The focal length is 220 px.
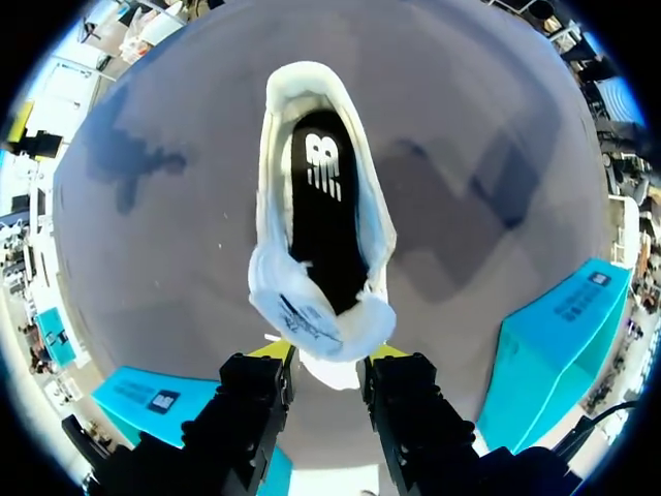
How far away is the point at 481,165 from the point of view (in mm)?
201

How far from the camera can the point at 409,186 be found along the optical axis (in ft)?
0.689

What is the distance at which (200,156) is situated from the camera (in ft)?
0.688

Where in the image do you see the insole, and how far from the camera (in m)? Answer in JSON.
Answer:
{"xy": [324, 206], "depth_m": 0.182}

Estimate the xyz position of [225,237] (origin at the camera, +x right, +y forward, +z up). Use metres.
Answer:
(-0.116, 0.226, 0.018)

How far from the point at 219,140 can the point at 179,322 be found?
25.2 centimetres

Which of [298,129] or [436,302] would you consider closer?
[298,129]

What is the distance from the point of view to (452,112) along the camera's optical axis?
0.624ft

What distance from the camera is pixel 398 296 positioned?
231 mm

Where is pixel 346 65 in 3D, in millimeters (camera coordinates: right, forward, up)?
(21, 185, 219)

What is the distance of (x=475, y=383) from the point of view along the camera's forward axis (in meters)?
0.257

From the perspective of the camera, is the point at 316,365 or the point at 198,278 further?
the point at 198,278

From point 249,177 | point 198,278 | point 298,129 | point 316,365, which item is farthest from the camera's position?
point 198,278

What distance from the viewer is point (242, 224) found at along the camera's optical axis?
223 millimetres

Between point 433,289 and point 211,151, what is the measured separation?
30.4 centimetres

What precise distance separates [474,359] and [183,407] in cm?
43.4

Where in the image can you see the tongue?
[310, 311]

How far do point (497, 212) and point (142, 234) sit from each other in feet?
1.575

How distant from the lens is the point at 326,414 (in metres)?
0.270
